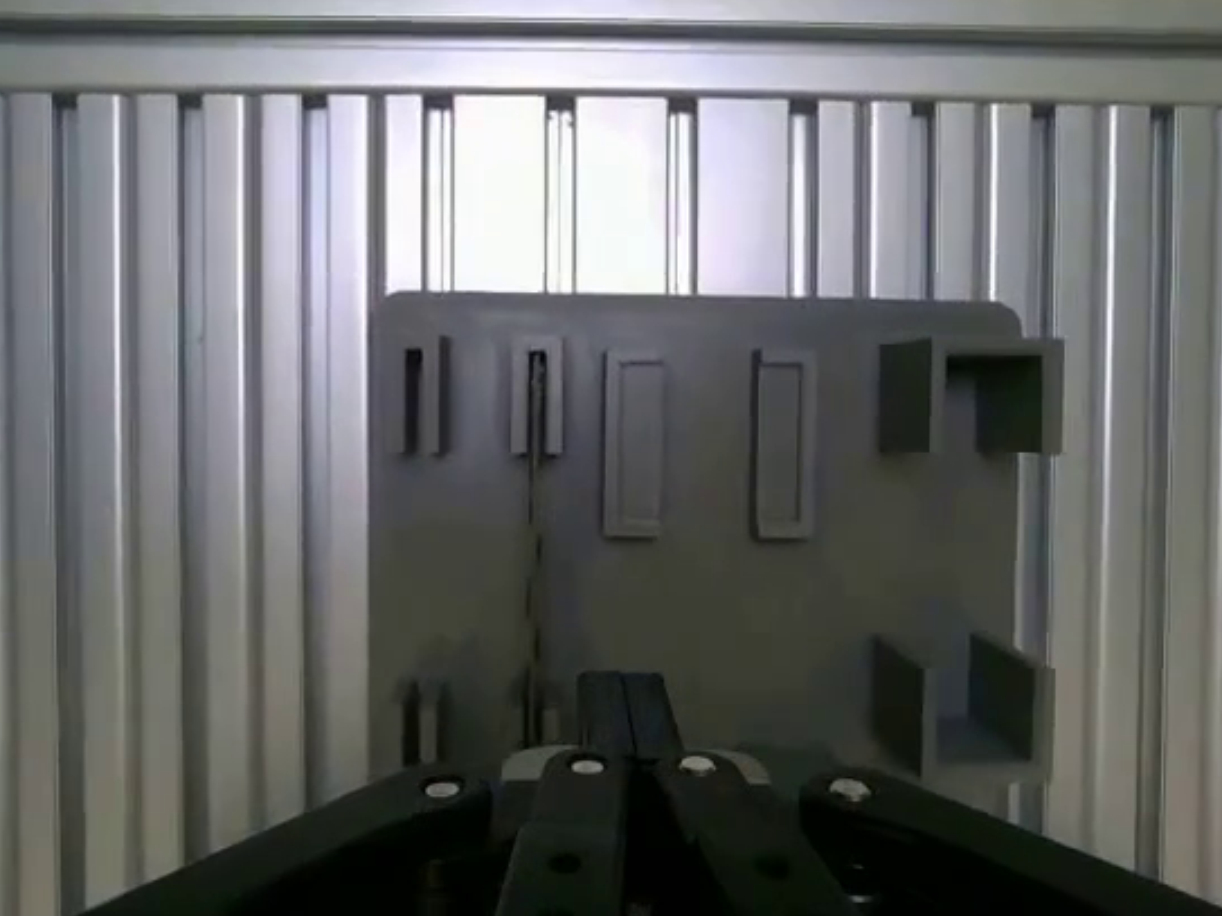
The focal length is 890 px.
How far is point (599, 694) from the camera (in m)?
0.14
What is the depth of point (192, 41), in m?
0.28
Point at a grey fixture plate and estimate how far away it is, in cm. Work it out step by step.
Location: (739, 550)
Edges: (372, 530), (1013, 546)
Span in pixels = √((1013 − 372)² + (546 − 530)²) = 641 px
Real span ≈ 20.7 cm
Distance = focal length × real span / span in pixels = 890 × 20.7 / 641 = 28.7 cm
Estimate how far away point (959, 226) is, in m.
0.29
